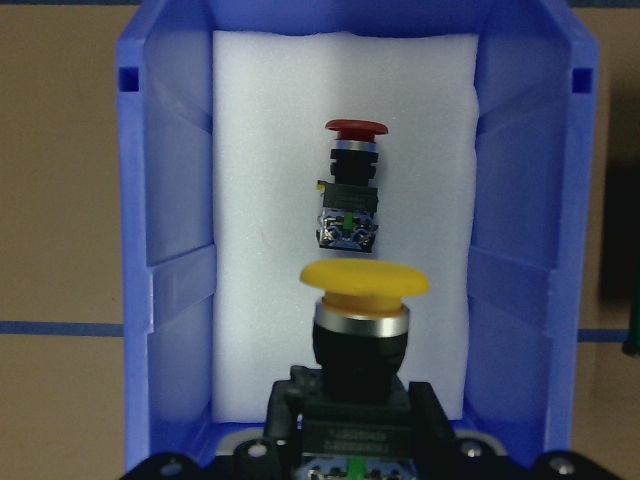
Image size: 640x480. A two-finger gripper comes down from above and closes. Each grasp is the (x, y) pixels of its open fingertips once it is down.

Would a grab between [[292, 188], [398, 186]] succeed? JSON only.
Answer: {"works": true}

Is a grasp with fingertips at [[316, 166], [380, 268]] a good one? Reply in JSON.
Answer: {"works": false, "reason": "blocked"}

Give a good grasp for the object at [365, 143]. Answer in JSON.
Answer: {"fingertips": [[300, 183], [391, 190]]}

